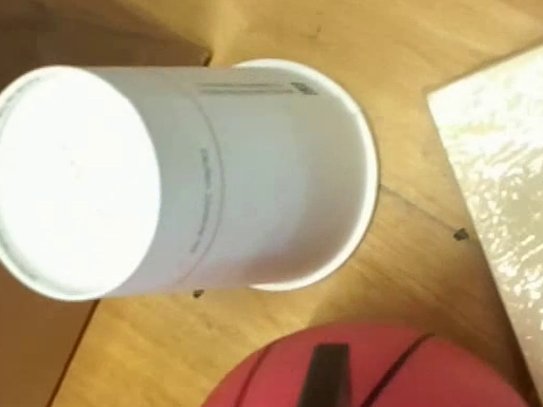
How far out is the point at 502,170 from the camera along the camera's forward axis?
24.7 centimetres

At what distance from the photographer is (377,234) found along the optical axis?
0.936 ft

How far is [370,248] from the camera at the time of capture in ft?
0.94

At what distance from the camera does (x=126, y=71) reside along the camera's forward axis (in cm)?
21.6

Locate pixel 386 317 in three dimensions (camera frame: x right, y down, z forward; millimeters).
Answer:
(43, 43, 285)

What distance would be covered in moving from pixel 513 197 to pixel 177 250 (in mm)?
109

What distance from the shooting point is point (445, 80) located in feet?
0.88

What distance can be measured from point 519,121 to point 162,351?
17.9cm

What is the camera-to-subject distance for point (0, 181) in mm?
220

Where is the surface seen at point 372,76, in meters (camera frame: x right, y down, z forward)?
(0.036, -0.046, 0.283)

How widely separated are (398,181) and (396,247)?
0.02m

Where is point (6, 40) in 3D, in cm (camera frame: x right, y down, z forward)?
(-7.3, -4.5, 24.1)

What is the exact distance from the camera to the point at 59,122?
8.25 inches

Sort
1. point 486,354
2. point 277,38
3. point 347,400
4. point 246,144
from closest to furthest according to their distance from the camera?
point 347,400
point 246,144
point 486,354
point 277,38

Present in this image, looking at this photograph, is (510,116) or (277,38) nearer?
(510,116)

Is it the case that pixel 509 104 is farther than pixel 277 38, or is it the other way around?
pixel 277 38

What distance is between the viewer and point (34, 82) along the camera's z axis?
21.2 centimetres

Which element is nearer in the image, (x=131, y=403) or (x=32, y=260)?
(x=32, y=260)

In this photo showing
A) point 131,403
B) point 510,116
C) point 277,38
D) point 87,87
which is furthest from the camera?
point 131,403

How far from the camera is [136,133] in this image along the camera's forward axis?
0.653ft

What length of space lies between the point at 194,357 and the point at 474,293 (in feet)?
0.41

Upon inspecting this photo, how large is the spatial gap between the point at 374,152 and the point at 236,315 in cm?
9.0

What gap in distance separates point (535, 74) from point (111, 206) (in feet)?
0.44
